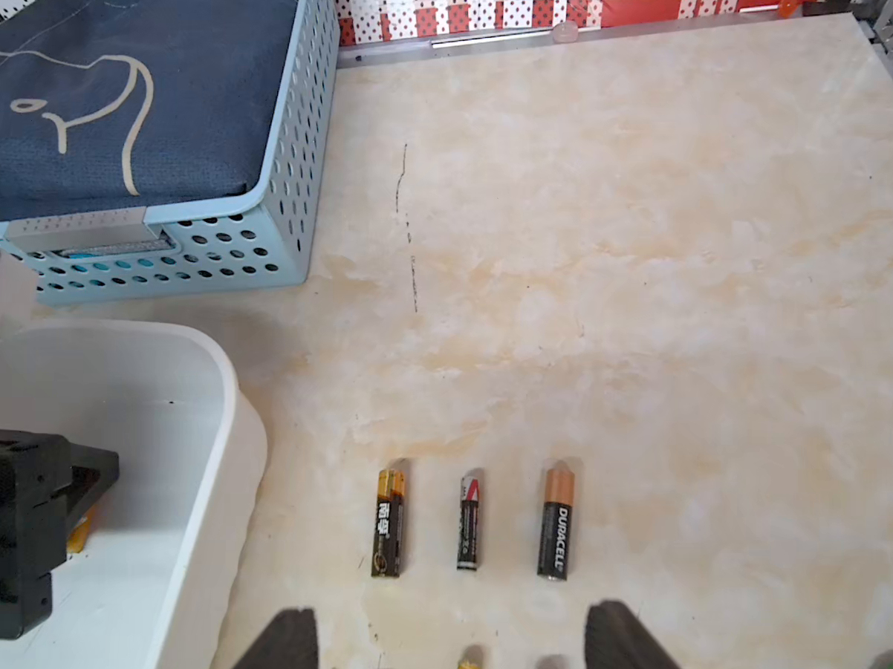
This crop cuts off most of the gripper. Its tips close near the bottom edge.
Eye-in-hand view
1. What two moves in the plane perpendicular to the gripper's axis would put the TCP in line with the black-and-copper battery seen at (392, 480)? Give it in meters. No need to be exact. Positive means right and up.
(-0.03, -0.08)
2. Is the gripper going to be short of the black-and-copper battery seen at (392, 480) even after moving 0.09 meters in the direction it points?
yes
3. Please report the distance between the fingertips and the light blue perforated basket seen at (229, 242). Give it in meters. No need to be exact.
0.27
